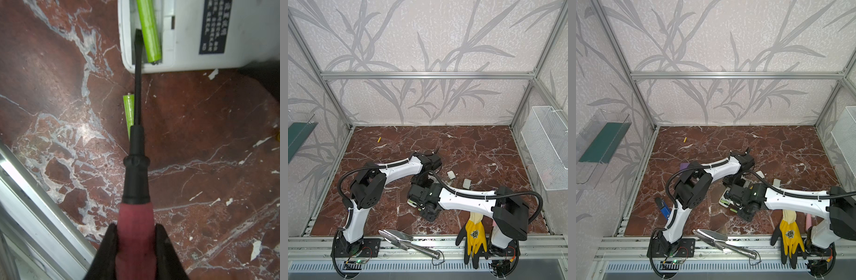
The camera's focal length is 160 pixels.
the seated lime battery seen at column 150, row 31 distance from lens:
103 millimeters
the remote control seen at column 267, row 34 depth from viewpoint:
107 millimeters
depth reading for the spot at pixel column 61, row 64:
120 millimeters
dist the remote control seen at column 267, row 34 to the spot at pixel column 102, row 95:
120 millimeters
